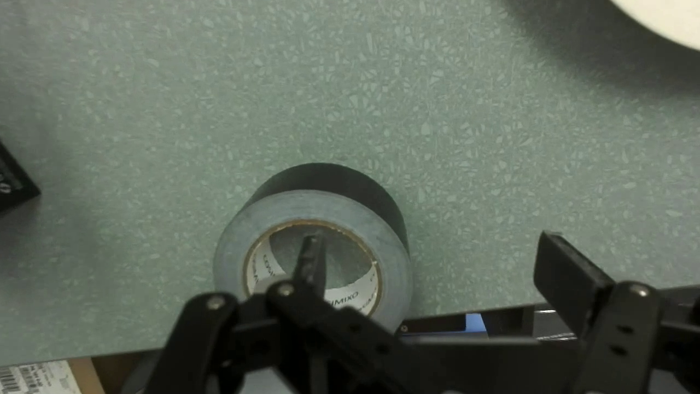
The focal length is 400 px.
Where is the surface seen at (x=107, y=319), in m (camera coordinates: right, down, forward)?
(-0.195, 0.096, 0.320)

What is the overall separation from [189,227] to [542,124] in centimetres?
24.2

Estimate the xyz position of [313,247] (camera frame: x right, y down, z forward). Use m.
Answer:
(-0.014, 0.017, 0.143)

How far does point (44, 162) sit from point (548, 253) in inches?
12.32

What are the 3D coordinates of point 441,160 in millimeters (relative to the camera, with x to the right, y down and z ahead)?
(57, -24, 254)

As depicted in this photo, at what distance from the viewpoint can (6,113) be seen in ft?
0.863

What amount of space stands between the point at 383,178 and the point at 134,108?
0.165 meters

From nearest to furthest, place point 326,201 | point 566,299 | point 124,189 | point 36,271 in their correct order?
point 566,299 → point 326,201 → point 124,189 → point 36,271

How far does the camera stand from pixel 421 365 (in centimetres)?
7.8

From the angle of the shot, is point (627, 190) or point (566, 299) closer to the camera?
point (566, 299)

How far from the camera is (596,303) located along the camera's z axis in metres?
0.120

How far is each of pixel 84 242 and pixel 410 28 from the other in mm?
272

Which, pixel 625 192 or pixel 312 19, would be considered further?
pixel 625 192

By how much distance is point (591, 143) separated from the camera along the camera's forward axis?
0.799 ft

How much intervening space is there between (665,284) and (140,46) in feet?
1.227

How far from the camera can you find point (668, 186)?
24.9 centimetres

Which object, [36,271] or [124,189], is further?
[36,271]

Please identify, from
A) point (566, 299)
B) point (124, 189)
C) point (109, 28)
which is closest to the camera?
point (566, 299)

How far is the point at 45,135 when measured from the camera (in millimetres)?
267

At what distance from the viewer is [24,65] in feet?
0.824

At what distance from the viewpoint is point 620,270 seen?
27.2cm

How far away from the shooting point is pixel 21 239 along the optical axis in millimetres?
298

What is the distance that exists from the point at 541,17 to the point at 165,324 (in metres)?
0.335
